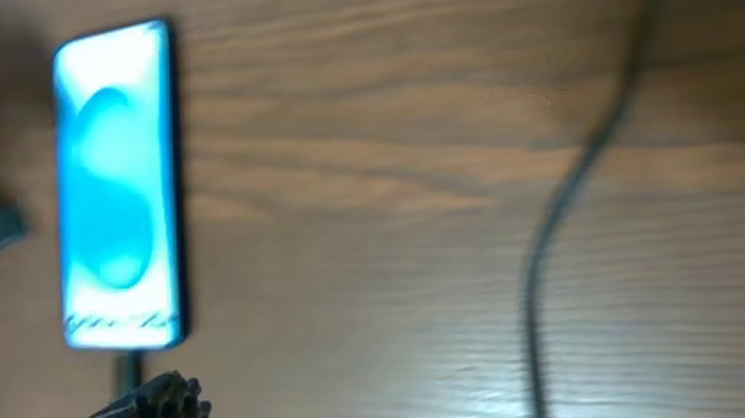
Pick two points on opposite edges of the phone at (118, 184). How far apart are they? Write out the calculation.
Actual span ≈ 15.5 cm
Opposite edges: (112, 30), (125, 348)
Apparent span = √((125 - 112)² + (348 - 30)²) = 318 px
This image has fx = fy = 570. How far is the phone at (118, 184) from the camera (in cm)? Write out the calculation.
Depth = focal length × actual span / apparent span = 570 × 15.5 / 318 = 27.8 cm
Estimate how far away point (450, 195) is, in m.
0.229
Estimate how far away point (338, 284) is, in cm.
24.4
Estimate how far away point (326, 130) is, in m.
0.248
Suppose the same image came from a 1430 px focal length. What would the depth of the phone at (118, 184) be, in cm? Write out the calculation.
Depth = focal length × actual span / apparent span = 1430 × 15.5 / 318 = 69.7 cm
